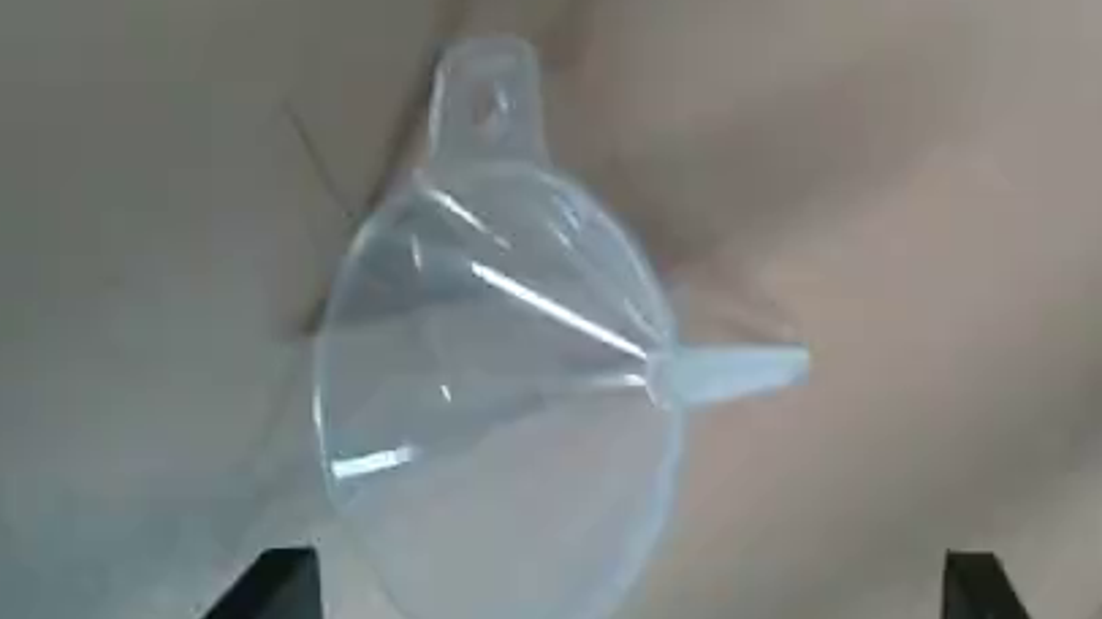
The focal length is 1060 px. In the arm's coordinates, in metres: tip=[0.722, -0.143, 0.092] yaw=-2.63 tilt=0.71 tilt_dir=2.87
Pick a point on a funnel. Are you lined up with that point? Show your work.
Funnel: at (506, 376)
Going straight down, the gripper lands at: (429, 255)
Offset right in the picture ≈ 0.012 m
Offset up in the picture ≈ -0.039 m
Picture right, in the arm's axes = (cos(yaw), sin(yaw)) = (cos(-2.63), sin(-2.63)) = (-0.872, -0.490)
Picture up, in the arm's axes = (-sin(yaw), cos(yaw)) = (0.490, -0.872)
Move = offset right * picture right + offset up * picture up = 0.012 * (-0.872, -0.490) + (-0.039) * (0.490, -0.872) = (-0.030, 0.028) m
New position = tip + move = (0.722, -0.143) + (-0.030, 0.028) = (0.692, -0.115) m
Distance to move = sqrt((-0.030)^2 + 0.028^2) = 0.041 m
Lined up (within 0.02 m)? 0.041 >= 0.02, so no
